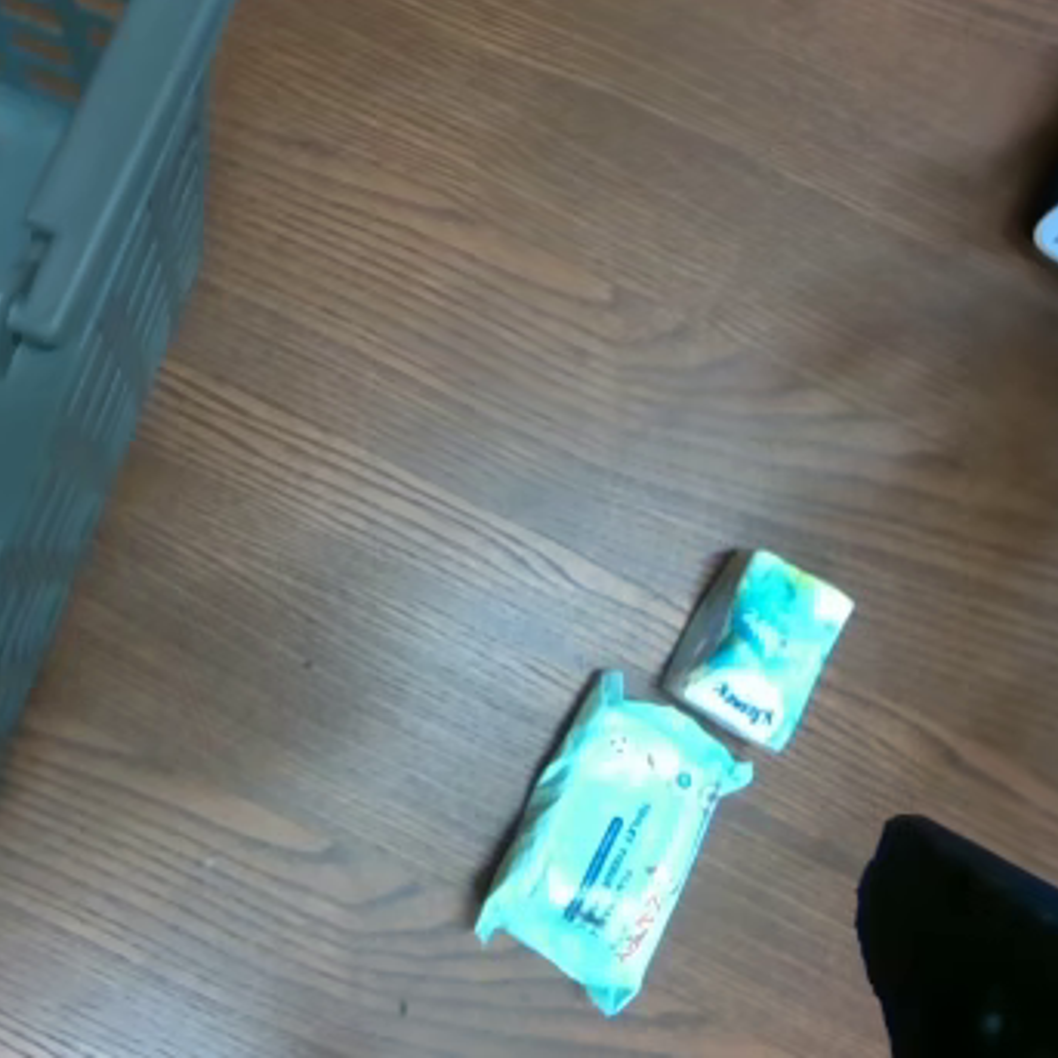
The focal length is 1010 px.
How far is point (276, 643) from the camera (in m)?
0.442
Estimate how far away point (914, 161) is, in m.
0.487
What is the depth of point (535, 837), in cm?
42.4
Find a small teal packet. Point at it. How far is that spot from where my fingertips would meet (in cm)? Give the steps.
Where the fingertips would meet: at (372, 860), depth ≈ 9.5 cm
Small teal packet: at (640, 775), depth ≈ 42.8 cm
Ahead = object depth − fingertip depth = 42.8 − 9.5 = 33.3 cm
Right of the fingertips ≈ 11.1 cm
Down from the fingertips ≈ 8.2 cm
Straight-line distance = √(ahead² + right² + down²) = √(33.3² + 11.1² + 8.2²) = 36.0 cm
